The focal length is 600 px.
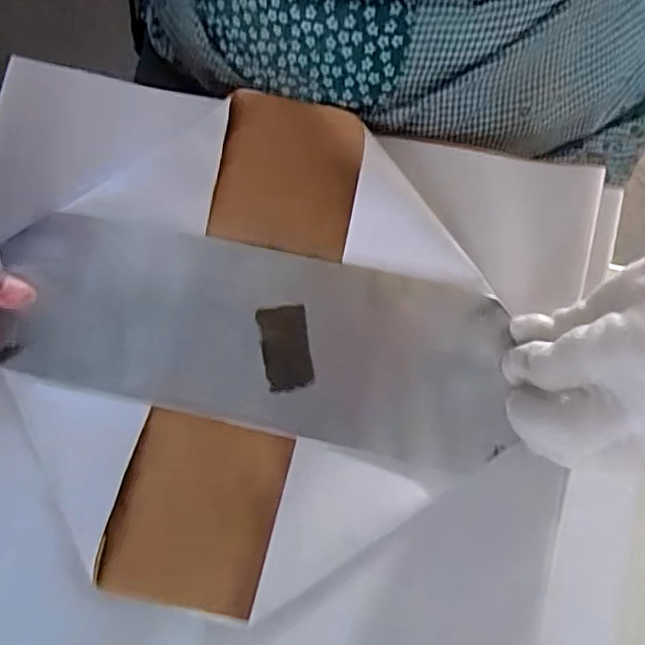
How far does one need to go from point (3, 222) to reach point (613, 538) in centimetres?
36.4

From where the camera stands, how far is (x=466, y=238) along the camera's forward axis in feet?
1.066

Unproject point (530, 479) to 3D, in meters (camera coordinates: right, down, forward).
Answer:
(0.105, 0.079, 0.302)

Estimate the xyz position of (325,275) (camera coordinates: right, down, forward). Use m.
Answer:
(0.002, -0.026, 0.327)

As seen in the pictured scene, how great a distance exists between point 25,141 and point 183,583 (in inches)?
10.04

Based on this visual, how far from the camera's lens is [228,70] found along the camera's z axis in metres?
0.350

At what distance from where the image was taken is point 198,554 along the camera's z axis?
29.6 cm

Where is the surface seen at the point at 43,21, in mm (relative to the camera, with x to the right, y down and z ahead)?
(-227, -246, 485)

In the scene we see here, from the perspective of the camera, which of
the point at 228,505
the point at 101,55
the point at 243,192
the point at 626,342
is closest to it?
the point at 626,342

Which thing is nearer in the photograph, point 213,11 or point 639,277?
point 639,277

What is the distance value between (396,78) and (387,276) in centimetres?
10.4

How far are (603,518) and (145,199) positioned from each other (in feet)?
0.983

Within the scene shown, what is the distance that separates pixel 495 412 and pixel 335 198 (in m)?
0.143

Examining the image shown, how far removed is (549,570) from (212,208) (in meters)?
0.258

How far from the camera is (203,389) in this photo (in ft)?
1.039

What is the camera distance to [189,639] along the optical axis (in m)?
0.293

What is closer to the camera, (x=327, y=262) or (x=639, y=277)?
(x=639, y=277)

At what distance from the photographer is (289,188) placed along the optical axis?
0.331 meters

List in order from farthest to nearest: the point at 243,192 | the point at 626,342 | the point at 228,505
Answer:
the point at 243,192
the point at 228,505
the point at 626,342

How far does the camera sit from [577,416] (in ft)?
0.833

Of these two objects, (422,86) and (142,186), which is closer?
(422,86)

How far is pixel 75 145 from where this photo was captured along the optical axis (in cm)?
34.5

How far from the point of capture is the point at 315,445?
0.307 metres
